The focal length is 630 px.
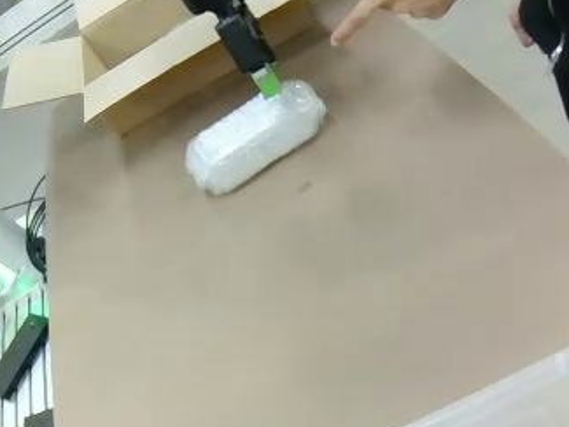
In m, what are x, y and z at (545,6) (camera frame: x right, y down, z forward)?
(0.309, -0.250, 0.685)

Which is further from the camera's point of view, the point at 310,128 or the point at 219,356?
the point at 310,128

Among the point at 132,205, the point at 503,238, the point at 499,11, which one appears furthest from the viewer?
the point at 499,11

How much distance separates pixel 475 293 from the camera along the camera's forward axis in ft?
1.742

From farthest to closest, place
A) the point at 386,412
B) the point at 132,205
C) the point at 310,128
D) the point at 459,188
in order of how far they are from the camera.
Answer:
the point at 132,205
the point at 310,128
the point at 459,188
the point at 386,412

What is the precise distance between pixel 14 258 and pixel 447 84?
78.2cm

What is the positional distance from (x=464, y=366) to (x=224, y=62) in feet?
2.033

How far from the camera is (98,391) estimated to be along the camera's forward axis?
24.89 inches

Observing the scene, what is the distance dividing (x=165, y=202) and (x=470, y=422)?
53.6cm

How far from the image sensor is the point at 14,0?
359.4 cm

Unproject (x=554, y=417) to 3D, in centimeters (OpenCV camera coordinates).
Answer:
(18.2, 13.0, 38.2)

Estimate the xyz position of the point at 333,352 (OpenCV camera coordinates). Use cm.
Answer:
(4.4, 12.2, 54.9)

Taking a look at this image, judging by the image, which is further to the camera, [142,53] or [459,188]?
[142,53]

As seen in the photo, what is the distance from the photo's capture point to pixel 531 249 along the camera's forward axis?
53.6cm

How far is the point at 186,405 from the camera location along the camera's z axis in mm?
573

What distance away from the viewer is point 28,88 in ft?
3.036

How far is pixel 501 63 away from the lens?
2.114 metres

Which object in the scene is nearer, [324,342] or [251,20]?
[324,342]

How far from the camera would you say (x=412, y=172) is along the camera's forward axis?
2.161ft

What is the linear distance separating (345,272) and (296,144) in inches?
8.04

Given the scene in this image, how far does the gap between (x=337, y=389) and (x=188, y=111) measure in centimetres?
54.2

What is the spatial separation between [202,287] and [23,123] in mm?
3042

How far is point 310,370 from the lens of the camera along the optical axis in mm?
546
